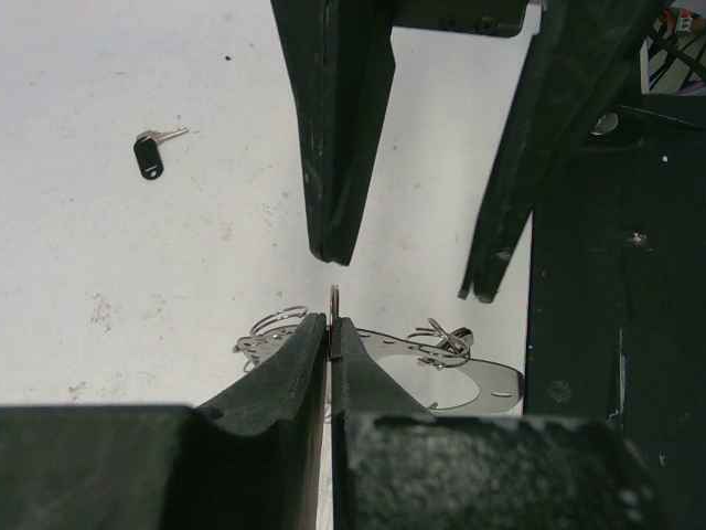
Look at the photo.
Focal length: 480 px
Q: What's the depth of the point at <293, 395> in this frame? (Unit: millimeters) Answer in a sentence.
A: The camera's distance to the point at <293, 395> comes out to 84 millimetres.
Q: What depth does the camera see the point at <172, 389> at? (Unit: millimeters) Tell me briefly.
A: The camera depth at the point at <172, 389> is 376 millimetres.
Q: camera to the point at <515, 127> distance pls
(Unit: millimeters) Answer in a sentence.
A: The point at <515, 127> lies at roughly 98 millimetres from the camera.
Q: For this image, is the camera closer to the point at <295, 292> or not, when compared with the point at <302, 23>?
A: no
